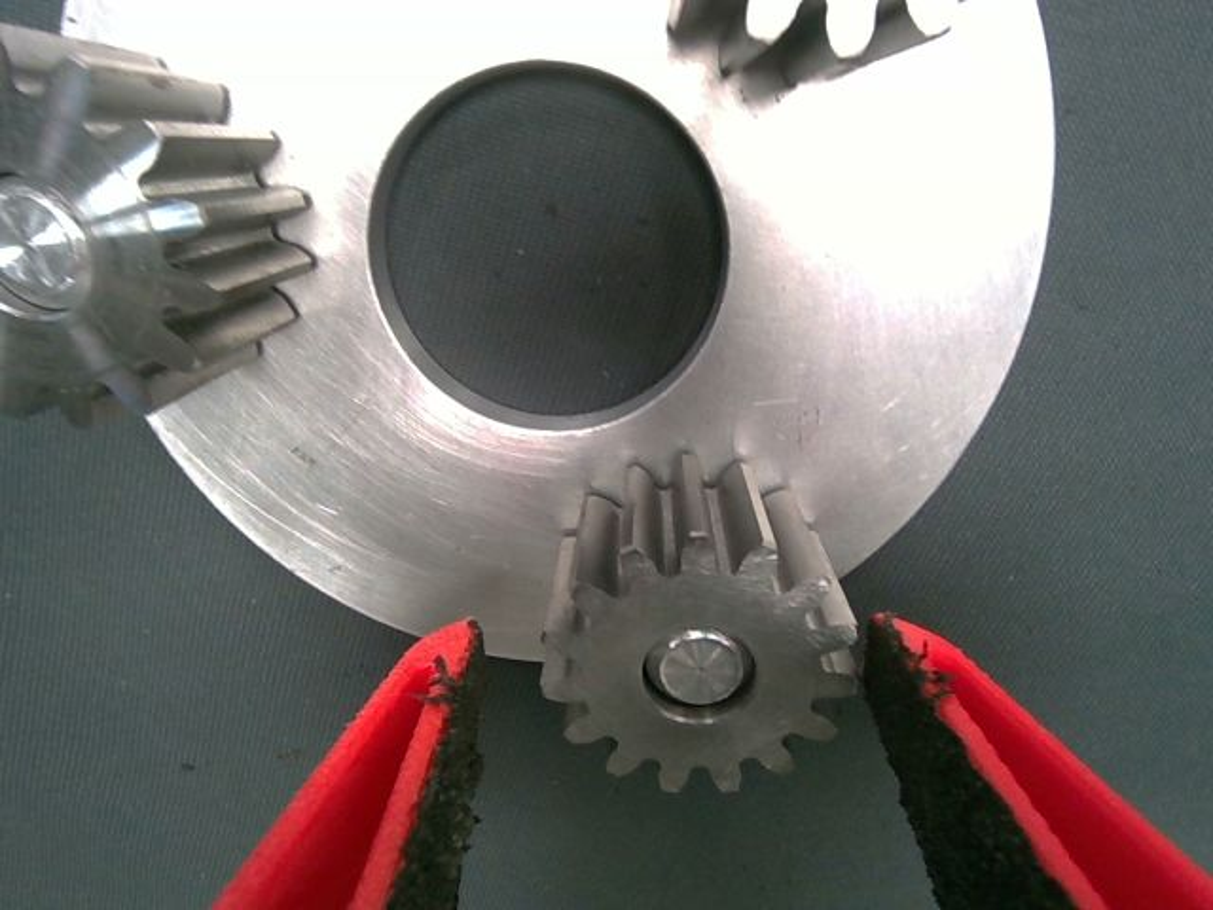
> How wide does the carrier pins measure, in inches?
0.5
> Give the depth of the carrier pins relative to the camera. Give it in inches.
3.6
